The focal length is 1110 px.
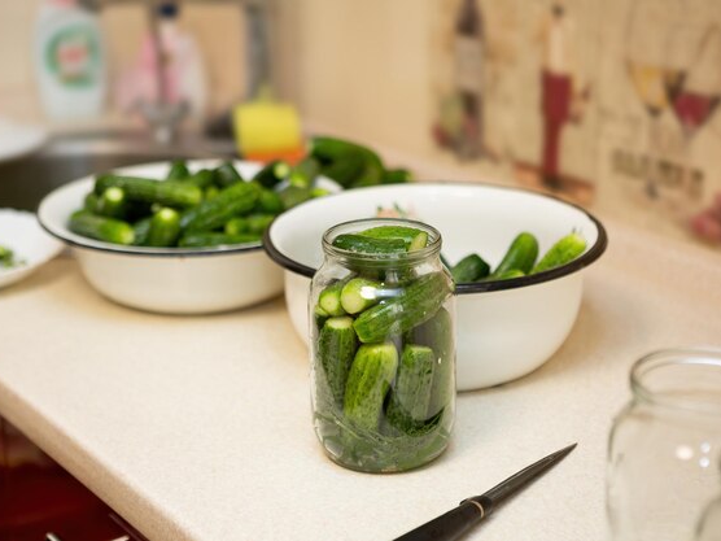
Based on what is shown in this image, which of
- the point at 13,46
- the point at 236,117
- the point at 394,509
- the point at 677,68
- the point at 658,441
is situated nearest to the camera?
the point at 658,441

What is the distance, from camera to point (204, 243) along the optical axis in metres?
1.26

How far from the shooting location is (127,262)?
49.1 inches

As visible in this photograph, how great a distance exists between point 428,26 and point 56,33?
2.64 ft

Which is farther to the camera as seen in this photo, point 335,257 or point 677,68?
point 677,68

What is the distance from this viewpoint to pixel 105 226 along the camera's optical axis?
128 centimetres

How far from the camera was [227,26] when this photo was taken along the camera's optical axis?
229cm

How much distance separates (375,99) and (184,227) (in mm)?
759

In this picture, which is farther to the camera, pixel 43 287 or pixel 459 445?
pixel 43 287

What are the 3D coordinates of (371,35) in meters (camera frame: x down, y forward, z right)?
(-0.41, 1.93, 0.02)

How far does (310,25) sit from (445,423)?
131cm

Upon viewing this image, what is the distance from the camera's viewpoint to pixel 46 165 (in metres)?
2.08

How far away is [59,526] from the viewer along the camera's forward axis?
1.13m

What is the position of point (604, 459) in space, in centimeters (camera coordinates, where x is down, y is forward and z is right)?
(16, 95, 21)

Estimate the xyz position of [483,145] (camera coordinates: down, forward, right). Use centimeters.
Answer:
(-19, 171, 19)

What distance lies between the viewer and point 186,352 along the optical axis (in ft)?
3.93

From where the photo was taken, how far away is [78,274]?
4.72 ft

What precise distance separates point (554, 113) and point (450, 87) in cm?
24

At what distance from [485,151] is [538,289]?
70 cm

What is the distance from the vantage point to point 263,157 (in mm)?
1890

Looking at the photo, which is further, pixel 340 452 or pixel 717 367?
pixel 340 452

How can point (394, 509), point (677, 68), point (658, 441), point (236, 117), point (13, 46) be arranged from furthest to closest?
point (13, 46), point (236, 117), point (677, 68), point (394, 509), point (658, 441)

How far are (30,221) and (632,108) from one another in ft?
2.68
